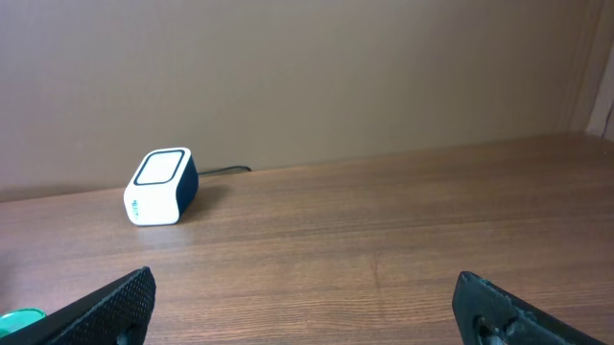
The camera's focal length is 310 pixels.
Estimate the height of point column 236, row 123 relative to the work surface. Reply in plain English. Measured up from the work surface, point column 236, row 123 is at 10.3 centimeters.
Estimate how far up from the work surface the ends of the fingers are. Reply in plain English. To bring its tips level with the work surface, the hand must descend 18.4 centimeters.
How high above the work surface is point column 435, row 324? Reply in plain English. Point column 435, row 324 is 0.0 centimeters above the work surface.
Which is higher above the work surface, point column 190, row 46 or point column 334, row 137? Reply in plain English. The one that's higher is point column 190, row 46.
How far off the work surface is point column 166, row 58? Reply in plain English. Measured up from the work surface, point column 166, row 58 is at 23.7 centimeters.
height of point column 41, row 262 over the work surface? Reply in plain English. Point column 41, row 262 is 0.0 centimeters above the work surface.
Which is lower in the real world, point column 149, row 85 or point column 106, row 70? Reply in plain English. The one that's lower is point column 149, row 85.
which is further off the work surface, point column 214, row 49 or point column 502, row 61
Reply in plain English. Of point column 214, row 49 and point column 502, row 61, point column 214, row 49 is higher.
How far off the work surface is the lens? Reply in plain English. The camera is 25.5 centimeters above the work surface.
